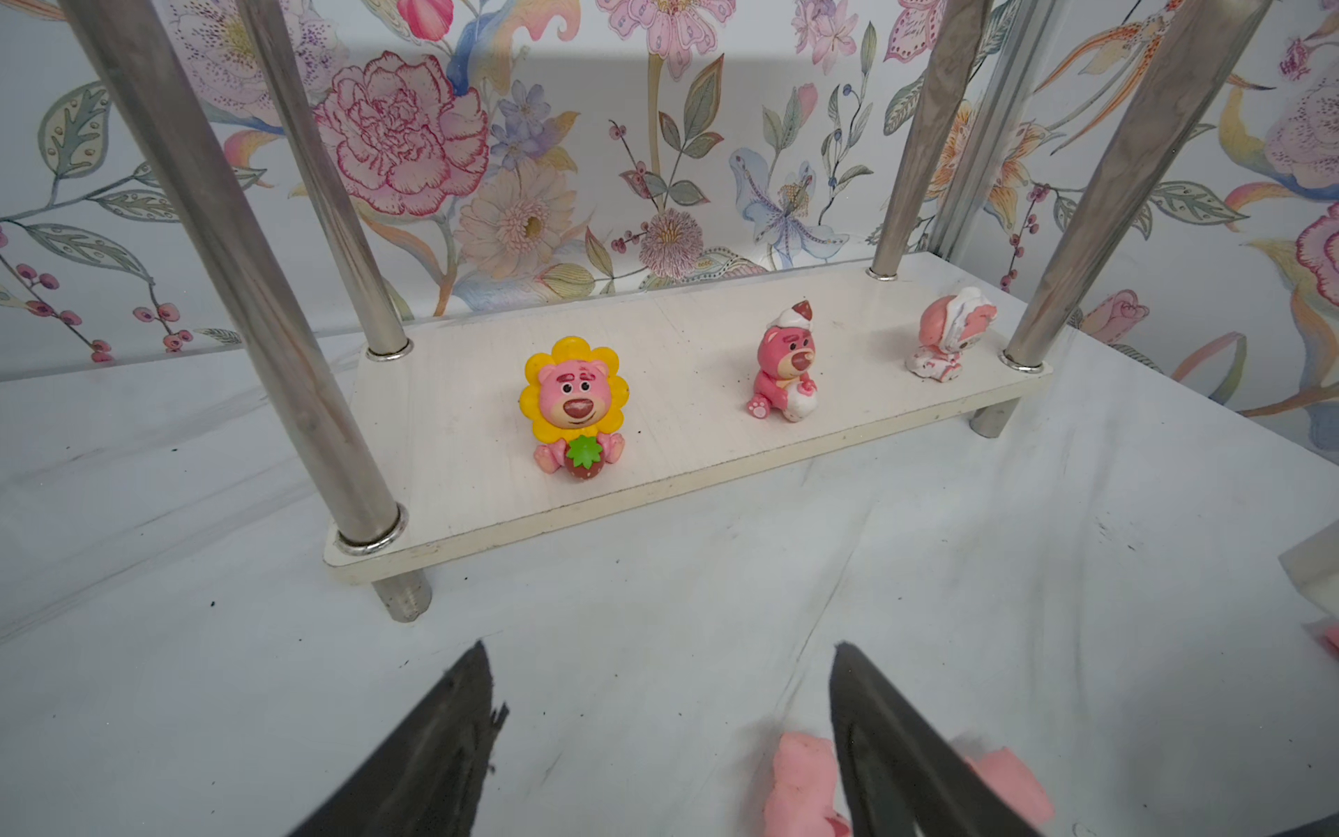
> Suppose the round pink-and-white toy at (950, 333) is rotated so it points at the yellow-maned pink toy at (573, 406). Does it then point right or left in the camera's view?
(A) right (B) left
(B) left
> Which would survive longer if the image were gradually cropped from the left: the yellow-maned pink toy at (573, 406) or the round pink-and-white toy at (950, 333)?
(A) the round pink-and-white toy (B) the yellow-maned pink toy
(A) the round pink-and-white toy
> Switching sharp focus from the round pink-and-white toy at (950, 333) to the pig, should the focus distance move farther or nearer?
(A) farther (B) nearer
(B) nearer
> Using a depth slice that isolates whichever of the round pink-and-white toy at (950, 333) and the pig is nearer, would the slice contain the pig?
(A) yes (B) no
(A) yes
